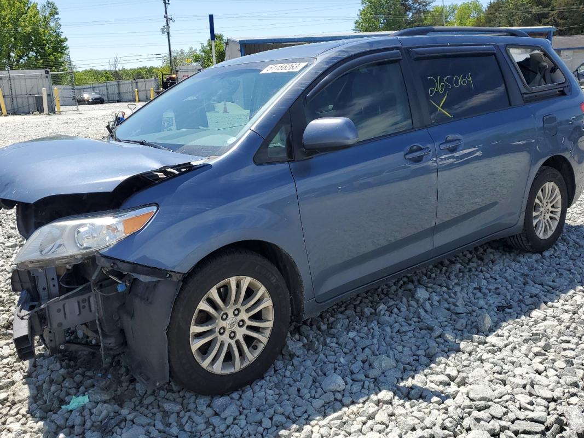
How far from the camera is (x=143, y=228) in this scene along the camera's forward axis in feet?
8.49

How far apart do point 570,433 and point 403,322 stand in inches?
52.1

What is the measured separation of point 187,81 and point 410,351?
103 inches

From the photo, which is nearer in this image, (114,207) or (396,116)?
(114,207)

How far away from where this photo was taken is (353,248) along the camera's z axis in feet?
11.0

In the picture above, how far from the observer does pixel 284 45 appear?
25552mm

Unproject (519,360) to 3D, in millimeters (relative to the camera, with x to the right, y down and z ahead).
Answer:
(1339, 831, 3193)

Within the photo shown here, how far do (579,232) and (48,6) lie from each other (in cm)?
7797

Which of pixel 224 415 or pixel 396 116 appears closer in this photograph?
pixel 224 415

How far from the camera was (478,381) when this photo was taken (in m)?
3.02

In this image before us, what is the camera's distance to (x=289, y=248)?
119 inches

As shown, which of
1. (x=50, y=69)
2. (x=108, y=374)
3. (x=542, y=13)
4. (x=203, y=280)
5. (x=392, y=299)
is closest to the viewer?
(x=203, y=280)

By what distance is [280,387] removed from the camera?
10.1 feet

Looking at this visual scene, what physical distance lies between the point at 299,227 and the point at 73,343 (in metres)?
1.38

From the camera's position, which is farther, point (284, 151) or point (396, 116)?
point (396, 116)

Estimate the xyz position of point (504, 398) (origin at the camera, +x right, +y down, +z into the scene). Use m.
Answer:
(1.11, 0.94, 2.84)

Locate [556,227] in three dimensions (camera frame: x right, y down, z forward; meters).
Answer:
(2.44, 0.08, 4.97)

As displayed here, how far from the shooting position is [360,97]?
11.4 ft

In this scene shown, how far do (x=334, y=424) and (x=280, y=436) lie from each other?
277 mm

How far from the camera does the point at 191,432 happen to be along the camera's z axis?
108 inches

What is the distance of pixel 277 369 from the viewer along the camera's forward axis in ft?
10.6

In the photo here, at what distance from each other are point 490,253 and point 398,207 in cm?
184

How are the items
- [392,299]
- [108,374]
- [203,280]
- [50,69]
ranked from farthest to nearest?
[50,69]
[392,299]
[108,374]
[203,280]
